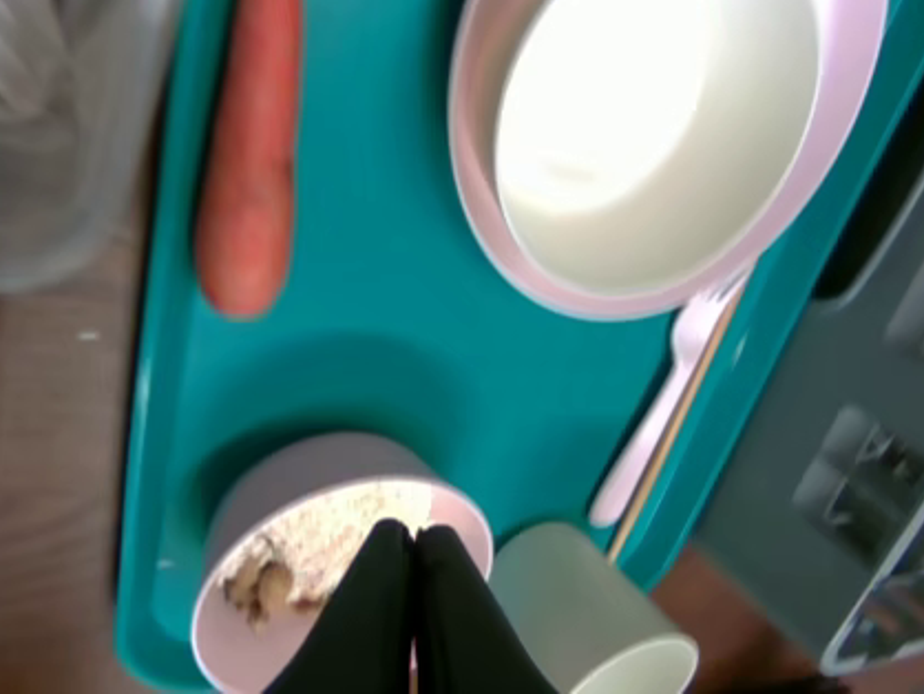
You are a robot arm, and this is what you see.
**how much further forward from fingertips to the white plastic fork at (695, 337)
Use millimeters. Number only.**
229

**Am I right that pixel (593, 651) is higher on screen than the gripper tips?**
no

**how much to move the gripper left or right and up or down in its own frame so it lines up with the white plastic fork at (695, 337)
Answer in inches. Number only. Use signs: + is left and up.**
-5.3, -3.8

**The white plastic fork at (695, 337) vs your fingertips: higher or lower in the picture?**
higher

